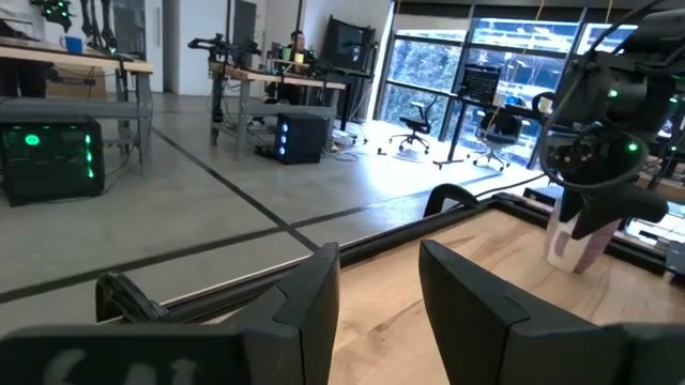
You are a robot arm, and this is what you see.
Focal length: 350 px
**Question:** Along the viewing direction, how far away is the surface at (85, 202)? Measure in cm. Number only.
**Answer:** 213.4

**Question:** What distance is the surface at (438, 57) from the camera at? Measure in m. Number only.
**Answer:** 4.898

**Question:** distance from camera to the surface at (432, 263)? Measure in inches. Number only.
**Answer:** 3.6

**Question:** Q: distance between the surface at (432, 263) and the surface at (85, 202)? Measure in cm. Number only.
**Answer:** 262.3

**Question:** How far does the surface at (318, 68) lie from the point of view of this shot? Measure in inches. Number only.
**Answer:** 136.0

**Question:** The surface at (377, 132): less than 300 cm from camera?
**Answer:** no

